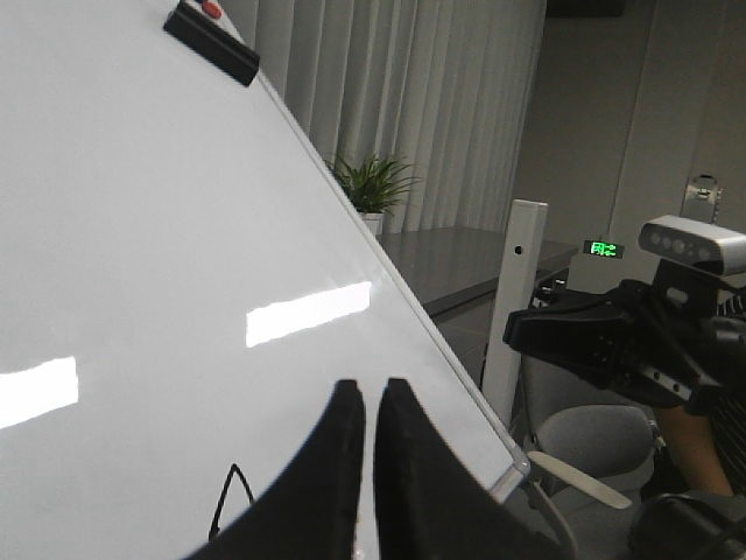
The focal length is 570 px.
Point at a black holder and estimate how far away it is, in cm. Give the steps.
Location: (211, 40)
Edges: (204, 57), (224, 29)
Apparent size = sqrt((224 - 204)^2 + (57 - 29)^2) = 34 px
Real size: about 4.6 cm
Distance from the camera = focal length * real size / apparent size = 570 * 4.6 / 34 = 77.1 cm
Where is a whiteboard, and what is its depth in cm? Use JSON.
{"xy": [141, 233], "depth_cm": 47.2}
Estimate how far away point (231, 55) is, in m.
0.733
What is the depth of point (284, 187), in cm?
67.2
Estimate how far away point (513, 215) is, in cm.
68.1
